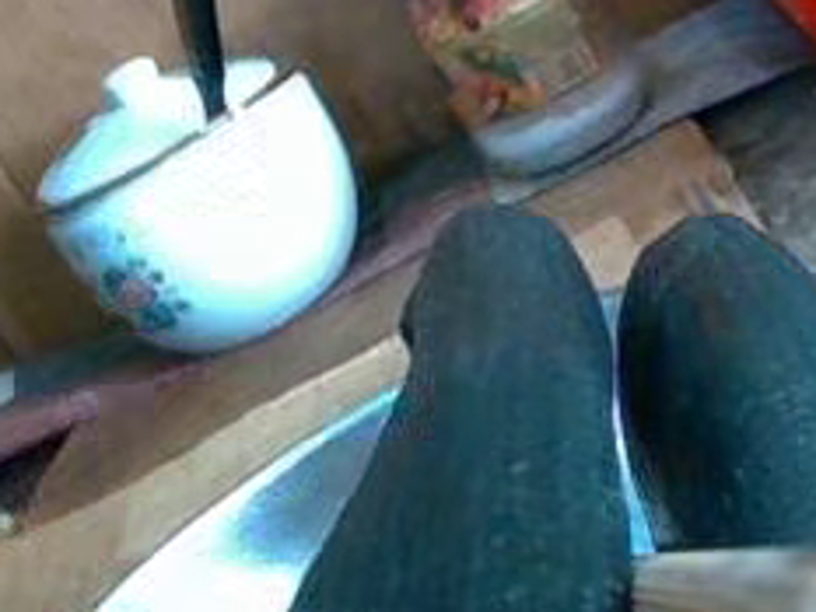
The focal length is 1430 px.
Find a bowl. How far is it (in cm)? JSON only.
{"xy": [229, 232], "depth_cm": 50.2}
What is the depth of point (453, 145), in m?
0.590
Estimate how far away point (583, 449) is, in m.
0.072
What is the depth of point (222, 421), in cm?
47.0
